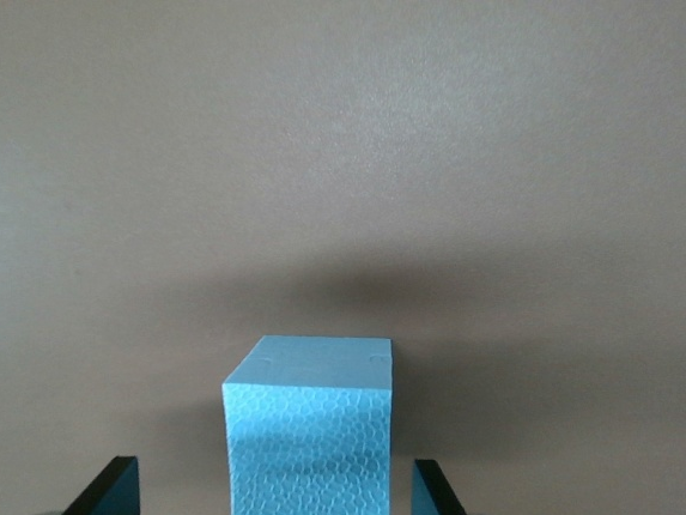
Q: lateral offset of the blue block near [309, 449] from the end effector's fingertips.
Right 1.1 centimeters

